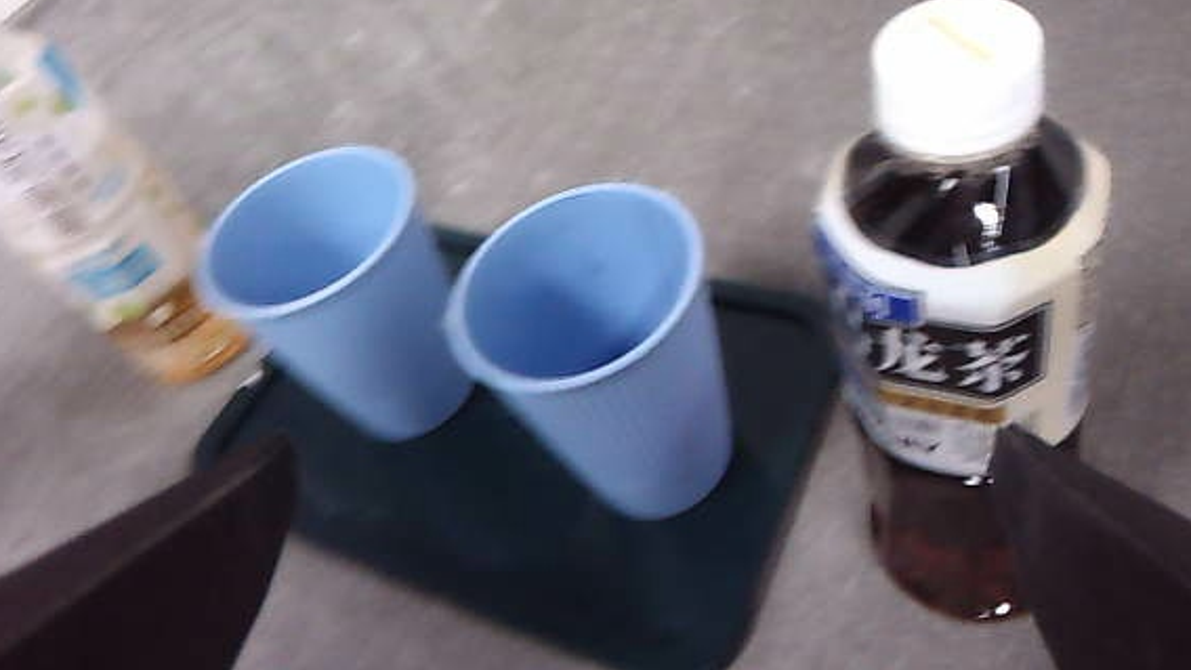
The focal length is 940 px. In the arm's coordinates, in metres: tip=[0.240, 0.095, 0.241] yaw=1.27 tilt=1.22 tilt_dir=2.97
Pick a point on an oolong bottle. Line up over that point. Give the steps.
Oolong bottle: pixel (967, 299)
Going straight down, the gripper lands: below the image
Error right in the image: about 0.051 m
Error up in the image: about 0.065 m
Image right, in the arm's axes = (cos(yaw), sin(yaw)) = (cos(1.27), sin(1.27)) = (0.296, 0.955)
Image up, in the arm's axes = (-sin(yaw), cos(yaw)) = (-0.955, 0.296)
Move = error right * image right + error up * image up = 0.051 * (0.296, 0.955) + 0.065 * (-0.955, 0.296) = (-0.047, 0.068) m
New position = tip + move = (0.240, 0.095) + (-0.047, 0.068) = (0.193, 0.163) m
Length of the move = sqrt((-0.047)^2 + 0.068^2) = 0.083 m
Lined up already (within 0.02 m)? 0.083 >= 0.02, so no
